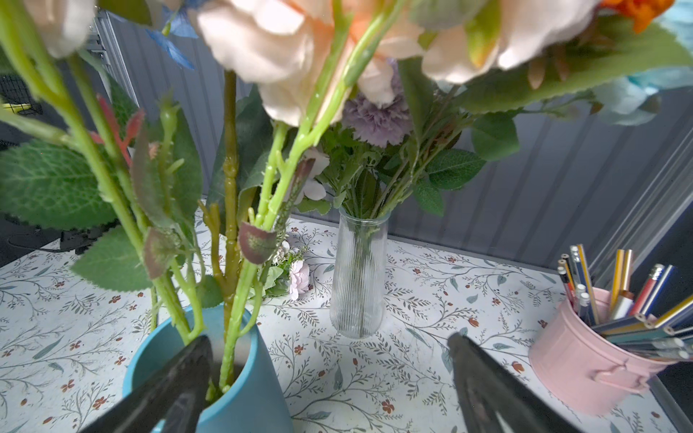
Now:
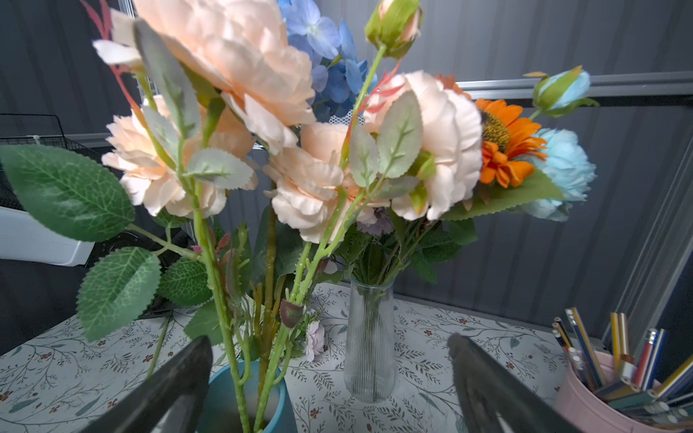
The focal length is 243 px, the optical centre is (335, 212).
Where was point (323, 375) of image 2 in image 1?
[308, 312]
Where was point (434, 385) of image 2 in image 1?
[421, 321]
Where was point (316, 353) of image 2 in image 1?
[300, 291]
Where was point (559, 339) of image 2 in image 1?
[563, 276]
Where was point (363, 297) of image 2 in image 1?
[354, 233]
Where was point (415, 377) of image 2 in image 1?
[403, 313]
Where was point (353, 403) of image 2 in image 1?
[339, 339]
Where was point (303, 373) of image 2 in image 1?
[286, 311]
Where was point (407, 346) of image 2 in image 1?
[395, 284]
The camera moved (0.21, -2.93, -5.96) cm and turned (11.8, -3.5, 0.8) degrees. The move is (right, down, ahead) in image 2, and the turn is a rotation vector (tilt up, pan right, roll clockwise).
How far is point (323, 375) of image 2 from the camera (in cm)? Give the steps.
In image 1: (308, 312)
Lens distortion: small, but non-square pixels can throw off triangulation
Estimated depth ≈ 43.8 cm
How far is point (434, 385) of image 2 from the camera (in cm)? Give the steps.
In image 1: (421, 321)
Lens distortion: small, but non-square pixels can throw off triangulation
Estimated depth ≈ 41.7 cm
